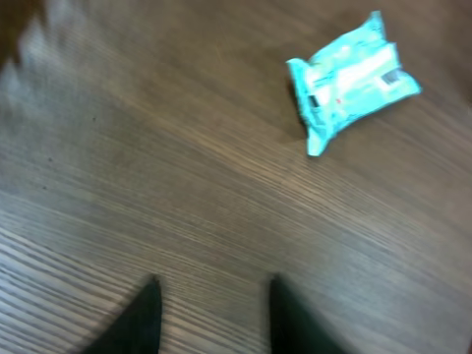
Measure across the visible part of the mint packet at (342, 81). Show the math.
Actual span ≈ 6.7 cm
Opposite edges: (323, 48), (363, 116)
Span in the image = √((363 − 323)² + (116 − 48)²) = 79 px
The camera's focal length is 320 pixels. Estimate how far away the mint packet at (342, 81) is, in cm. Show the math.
Distance from the camera = focal length × actual span / span in the image = 320 × 6.7 / 79 = 27.1 cm
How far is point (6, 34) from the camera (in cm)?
23.2
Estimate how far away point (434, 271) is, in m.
0.330
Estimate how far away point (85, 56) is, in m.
0.245
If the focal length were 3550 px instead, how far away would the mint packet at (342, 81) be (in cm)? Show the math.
Distance from the camera = focal length × actual span / span in the image = 3550 × 6.7 / 79 = 301.1 cm
